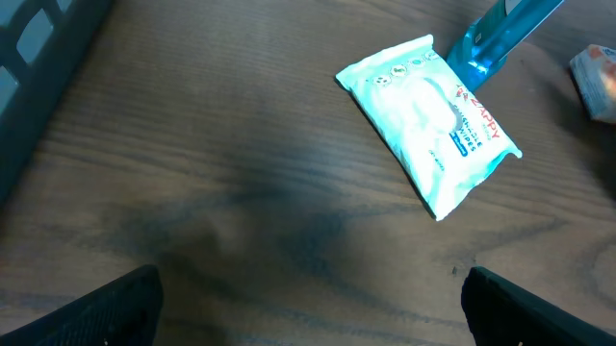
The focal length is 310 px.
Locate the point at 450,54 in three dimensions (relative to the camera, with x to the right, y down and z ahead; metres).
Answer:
(0.126, -0.108, 0.279)

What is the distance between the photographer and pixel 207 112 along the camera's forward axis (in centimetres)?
21.0

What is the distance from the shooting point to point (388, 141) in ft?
0.728

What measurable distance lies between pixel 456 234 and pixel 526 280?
2.25 inches

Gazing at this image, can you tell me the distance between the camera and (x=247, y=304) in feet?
0.560

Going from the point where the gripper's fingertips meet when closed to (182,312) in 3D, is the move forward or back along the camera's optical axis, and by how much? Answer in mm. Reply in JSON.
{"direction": "forward", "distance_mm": 67}

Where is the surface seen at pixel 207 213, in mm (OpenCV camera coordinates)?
(-61, 24, 185)

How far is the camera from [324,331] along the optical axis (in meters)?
0.174

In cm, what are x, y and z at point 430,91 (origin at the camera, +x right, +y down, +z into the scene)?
(8.4, -5.7, 21.8)

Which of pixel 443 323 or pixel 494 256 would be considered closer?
pixel 443 323

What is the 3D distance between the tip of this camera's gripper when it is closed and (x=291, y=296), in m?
0.090

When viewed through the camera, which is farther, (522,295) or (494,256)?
(494,256)

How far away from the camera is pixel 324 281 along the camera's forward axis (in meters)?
0.184

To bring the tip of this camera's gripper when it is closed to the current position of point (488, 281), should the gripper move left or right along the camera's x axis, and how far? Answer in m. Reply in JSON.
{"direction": "right", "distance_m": 0.048}

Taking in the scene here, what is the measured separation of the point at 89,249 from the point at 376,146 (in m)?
0.188

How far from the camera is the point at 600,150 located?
0.282m

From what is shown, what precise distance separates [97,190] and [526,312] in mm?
201

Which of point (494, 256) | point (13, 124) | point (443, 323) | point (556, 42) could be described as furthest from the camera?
point (556, 42)

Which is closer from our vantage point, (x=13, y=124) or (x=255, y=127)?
(x=13, y=124)

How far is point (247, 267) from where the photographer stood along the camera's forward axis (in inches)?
7.01

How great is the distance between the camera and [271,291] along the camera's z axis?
17.6 cm

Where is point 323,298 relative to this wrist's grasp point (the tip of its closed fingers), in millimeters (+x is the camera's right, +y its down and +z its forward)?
(9, 38, 85)

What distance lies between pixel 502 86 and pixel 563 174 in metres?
0.093

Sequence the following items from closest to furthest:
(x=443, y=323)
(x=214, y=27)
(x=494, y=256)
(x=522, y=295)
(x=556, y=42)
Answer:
(x=522, y=295) → (x=443, y=323) → (x=494, y=256) → (x=214, y=27) → (x=556, y=42)

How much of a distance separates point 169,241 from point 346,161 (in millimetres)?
122

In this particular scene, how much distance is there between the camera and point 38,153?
0.177m

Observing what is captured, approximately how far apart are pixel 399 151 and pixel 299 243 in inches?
3.69
